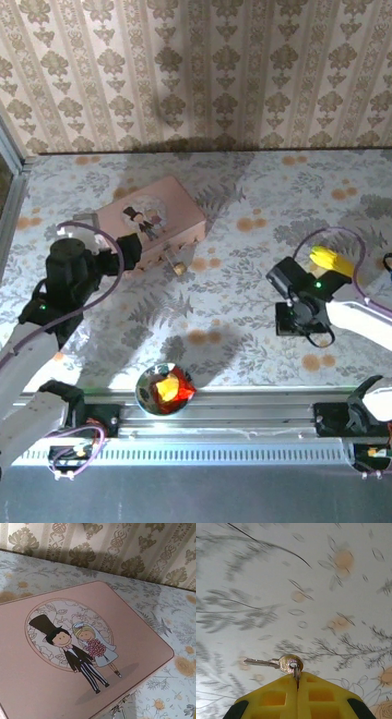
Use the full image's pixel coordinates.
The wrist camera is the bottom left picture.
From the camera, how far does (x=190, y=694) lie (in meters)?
0.397

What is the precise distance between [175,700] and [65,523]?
418mm

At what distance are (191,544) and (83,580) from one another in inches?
11.52

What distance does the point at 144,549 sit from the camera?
1.862 ft

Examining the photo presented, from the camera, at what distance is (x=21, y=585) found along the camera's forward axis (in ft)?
1.424

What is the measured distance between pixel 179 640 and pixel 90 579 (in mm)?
246

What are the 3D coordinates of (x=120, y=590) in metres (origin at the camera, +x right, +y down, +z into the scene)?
(0.054, -0.073, 0.545)

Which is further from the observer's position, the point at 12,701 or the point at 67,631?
the point at 67,631

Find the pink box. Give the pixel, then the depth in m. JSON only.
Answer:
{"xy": [56, 666], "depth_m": 0.237}

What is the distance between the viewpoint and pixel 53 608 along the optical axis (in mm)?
296

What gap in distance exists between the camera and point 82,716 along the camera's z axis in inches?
8.26

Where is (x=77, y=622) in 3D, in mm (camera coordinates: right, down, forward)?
(-28, 2, 295)

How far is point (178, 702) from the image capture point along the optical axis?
374 millimetres

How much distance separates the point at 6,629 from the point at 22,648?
3.2 centimetres

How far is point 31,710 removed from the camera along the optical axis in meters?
0.195

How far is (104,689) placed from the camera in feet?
0.788

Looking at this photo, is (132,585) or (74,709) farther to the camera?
(132,585)

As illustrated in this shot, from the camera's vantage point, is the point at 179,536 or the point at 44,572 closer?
the point at 44,572
